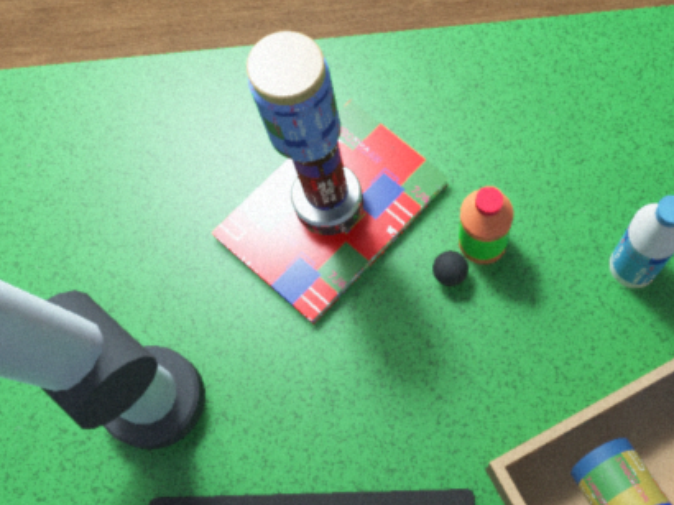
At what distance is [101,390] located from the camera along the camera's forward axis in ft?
2.305

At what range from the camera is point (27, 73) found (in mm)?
1113

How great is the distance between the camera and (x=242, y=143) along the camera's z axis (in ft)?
3.413

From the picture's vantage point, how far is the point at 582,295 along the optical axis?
91.6cm

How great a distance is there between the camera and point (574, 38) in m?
1.045

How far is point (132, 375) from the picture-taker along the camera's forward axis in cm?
72.9
